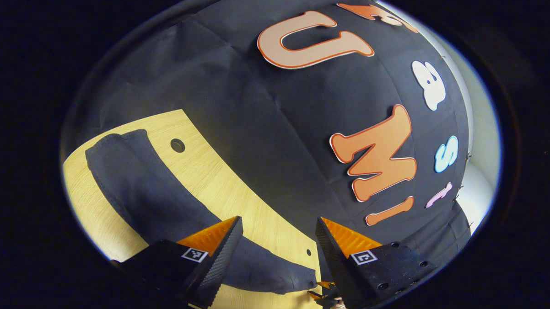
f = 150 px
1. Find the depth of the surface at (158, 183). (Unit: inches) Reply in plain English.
Somewhere near 10.9 inches.
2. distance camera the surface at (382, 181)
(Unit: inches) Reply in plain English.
Around 16.9 inches.
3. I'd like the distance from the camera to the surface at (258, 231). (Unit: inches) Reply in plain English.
That's 19.8 inches.
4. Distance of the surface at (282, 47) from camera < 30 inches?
yes
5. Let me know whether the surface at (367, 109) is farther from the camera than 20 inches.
no
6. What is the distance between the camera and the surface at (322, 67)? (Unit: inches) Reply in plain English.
It's about 12.2 inches away.
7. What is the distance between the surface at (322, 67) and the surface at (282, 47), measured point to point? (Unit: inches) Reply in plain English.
It comes to 5.1 inches.
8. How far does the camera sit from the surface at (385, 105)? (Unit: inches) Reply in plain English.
Maybe 12.3 inches.
